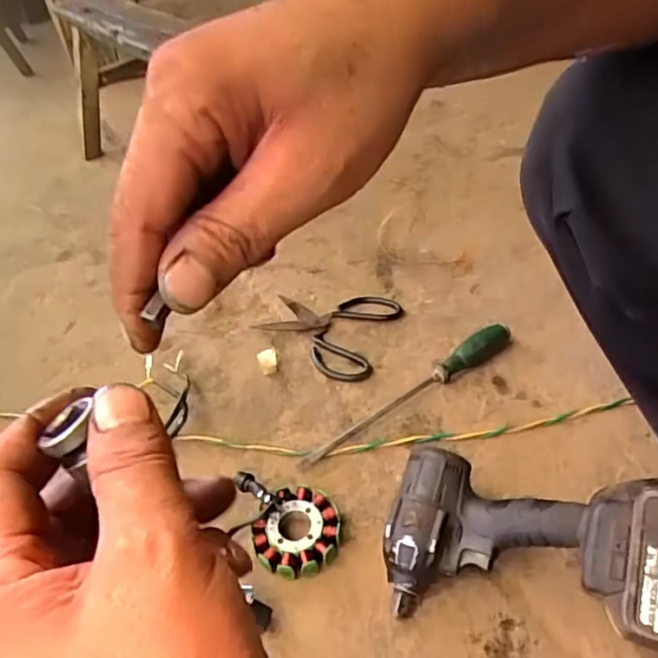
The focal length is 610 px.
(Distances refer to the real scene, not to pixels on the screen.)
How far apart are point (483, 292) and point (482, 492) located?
31.2 centimetres

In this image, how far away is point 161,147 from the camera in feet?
0.606

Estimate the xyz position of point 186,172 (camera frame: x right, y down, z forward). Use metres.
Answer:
(-0.045, -0.049, 0.190)

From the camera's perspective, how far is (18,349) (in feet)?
2.971

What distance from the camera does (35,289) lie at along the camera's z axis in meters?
0.945

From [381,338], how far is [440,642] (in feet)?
1.263

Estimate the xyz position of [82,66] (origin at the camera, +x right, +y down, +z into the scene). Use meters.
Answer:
(-0.468, -0.499, 1.151)

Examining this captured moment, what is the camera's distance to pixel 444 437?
0.663 m

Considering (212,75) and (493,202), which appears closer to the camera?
(212,75)

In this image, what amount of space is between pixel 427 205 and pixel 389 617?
688 millimetres

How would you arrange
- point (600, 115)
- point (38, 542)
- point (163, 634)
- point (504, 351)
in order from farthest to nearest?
point (504, 351)
point (600, 115)
point (38, 542)
point (163, 634)

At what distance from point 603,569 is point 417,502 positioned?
0.499ft

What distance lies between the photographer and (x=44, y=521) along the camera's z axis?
0.574 ft

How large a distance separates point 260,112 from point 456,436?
21.08 inches

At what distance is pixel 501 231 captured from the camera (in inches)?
37.32

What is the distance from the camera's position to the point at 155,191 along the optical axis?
0.188m

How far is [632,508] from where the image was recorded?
476 mm

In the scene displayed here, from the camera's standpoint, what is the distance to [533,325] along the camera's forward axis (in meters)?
0.796

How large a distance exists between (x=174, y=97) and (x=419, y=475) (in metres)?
0.435

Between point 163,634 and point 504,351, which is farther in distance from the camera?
point 504,351

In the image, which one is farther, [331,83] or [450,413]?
[450,413]

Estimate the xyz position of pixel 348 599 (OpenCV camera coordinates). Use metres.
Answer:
(0.018, 0.245, 0.549)

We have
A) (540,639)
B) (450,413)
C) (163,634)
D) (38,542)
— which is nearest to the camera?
(163,634)
